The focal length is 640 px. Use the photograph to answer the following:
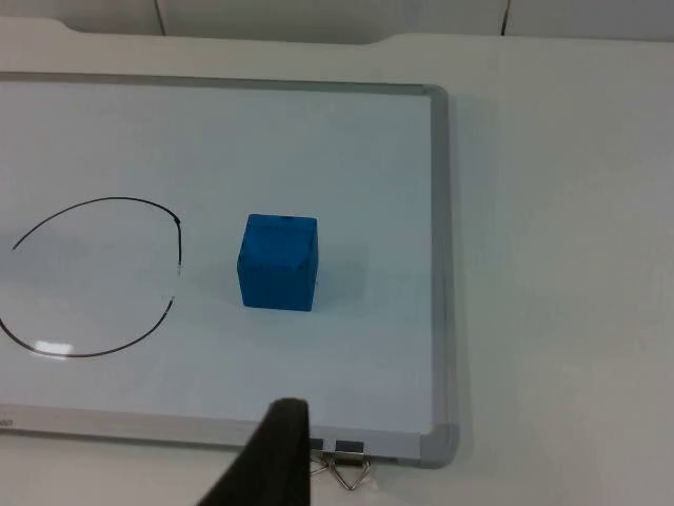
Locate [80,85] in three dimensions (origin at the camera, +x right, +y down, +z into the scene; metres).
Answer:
(-0.261, -0.189, 0.662)

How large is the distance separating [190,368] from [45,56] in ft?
1.501

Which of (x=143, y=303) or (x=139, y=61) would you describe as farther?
(x=139, y=61)

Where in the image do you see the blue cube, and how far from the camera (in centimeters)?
(279, 263), 43.4 centimeters

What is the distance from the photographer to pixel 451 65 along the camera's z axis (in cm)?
67.8

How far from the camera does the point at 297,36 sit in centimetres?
75.4

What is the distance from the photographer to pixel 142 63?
694mm

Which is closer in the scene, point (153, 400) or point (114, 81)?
point (153, 400)

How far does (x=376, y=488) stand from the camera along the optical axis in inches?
15.28

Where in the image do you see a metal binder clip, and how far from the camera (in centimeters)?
(348,464), 39.7 centimeters

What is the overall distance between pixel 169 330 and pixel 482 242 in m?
0.252

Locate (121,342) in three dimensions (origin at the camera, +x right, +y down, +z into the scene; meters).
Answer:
(-0.152, 0.050, 0.457)

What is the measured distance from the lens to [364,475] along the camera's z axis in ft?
1.288

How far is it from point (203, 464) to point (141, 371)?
83mm

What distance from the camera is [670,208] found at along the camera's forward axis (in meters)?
0.535

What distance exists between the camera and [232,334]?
45.9 cm

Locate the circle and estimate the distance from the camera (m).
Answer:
(85, 278), 0.495 m

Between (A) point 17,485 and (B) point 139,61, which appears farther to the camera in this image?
(B) point 139,61

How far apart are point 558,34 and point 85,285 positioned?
0.576 m

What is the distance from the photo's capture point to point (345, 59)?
0.691 meters
